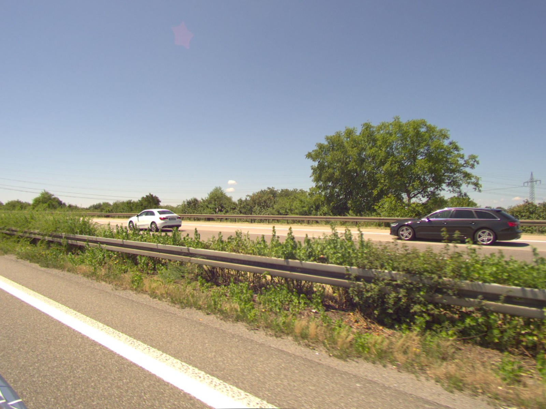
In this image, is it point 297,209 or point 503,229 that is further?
point 297,209

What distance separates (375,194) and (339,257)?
16.8 meters

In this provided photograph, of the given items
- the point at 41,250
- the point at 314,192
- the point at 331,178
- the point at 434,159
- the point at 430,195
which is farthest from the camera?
the point at 314,192

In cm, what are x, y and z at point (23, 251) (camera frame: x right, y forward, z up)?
(-804, 1060, -147)

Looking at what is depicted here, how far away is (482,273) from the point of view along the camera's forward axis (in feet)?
12.2

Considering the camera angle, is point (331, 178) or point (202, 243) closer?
point (202, 243)

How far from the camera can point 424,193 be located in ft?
81.1

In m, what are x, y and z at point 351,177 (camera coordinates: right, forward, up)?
(6.34, 27.67, 2.12)

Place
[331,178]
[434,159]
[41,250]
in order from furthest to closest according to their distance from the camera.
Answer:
1. [331,178]
2. [434,159]
3. [41,250]

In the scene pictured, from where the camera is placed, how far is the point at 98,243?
9101 millimetres

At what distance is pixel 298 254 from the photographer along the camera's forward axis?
37.4 ft

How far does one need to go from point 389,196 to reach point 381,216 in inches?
64.4

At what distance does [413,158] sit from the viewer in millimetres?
24613

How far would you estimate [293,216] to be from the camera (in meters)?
30.0

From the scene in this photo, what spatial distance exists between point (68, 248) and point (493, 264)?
1093 centimetres

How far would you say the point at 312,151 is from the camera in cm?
2762

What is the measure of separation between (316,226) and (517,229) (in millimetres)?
14373

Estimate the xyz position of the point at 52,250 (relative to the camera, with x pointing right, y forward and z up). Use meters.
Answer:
(-7.21, 10.81, -1.47)

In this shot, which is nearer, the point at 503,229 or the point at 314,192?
the point at 503,229

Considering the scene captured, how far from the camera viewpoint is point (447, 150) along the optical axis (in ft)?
78.6

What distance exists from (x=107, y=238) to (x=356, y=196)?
842 inches

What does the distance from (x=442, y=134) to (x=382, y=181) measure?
5029 millimetres

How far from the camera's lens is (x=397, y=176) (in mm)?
24618
